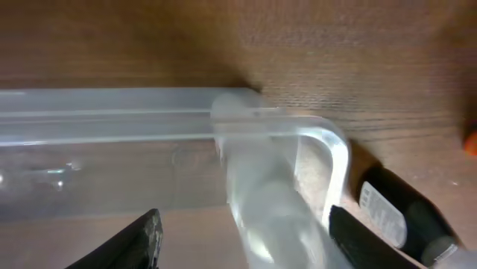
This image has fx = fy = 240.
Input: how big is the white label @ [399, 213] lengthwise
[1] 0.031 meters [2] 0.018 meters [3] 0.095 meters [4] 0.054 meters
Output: [4] 0.054 meters
